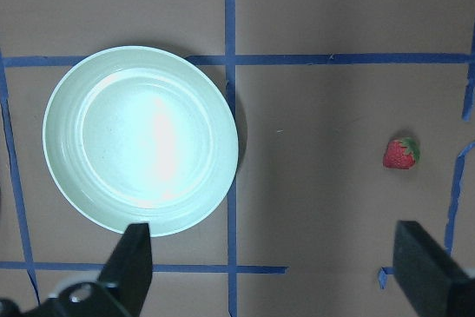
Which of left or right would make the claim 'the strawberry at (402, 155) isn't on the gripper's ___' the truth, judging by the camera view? left
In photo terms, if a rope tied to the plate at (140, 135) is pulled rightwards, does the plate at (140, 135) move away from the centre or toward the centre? toward the centre
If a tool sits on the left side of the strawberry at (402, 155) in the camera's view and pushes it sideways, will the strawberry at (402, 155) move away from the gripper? yes
